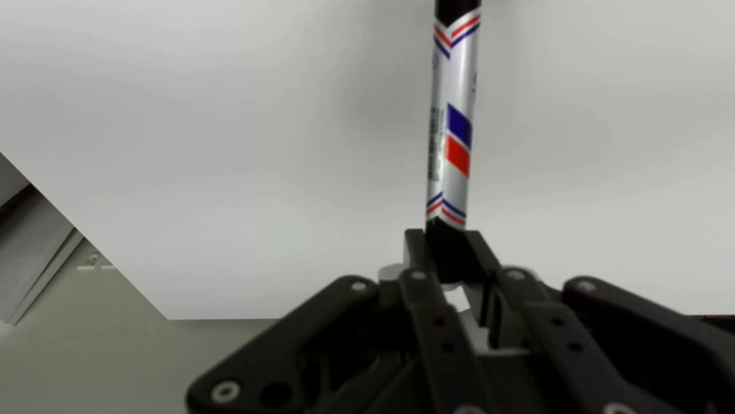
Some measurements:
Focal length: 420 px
* **the point at x=3, y=95 to the marker at x=450, y=121 straight line:** 52.8 cm
* **the marker at x=450, y=121 depth (from camera):** 14.3 cm
* **Distance (the point at x=55, y=293, the point at x=475, y=164):** 144.8 cm
* **the point at x=55, y=293 z-depth:** 131.1 cm
* **distance to the point at x=24, y=249 minus distance to the point at x=475, y=164:** 99.9 cm
* **camera depth of the point at x=3, y=95:** 45.1 cm
* **depth to the point at x=585, y=61:** 31.3 cm
